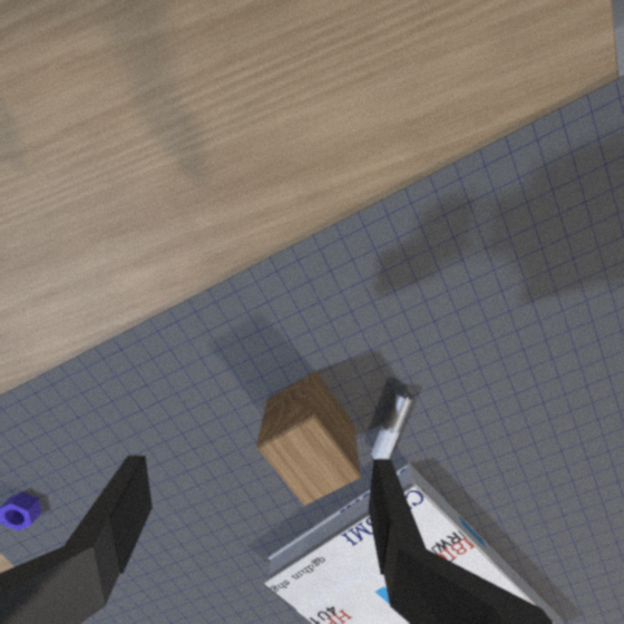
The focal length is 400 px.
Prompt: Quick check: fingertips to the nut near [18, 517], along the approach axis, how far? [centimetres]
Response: 10.5 centimetres.

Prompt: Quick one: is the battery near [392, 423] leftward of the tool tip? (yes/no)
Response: No.

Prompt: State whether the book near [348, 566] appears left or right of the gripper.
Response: Right.

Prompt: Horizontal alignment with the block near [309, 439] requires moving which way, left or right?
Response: Right.

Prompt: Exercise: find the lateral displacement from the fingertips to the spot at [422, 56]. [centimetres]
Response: Right by 6.6 centimetres.

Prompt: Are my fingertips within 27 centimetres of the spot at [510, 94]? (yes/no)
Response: Yes.

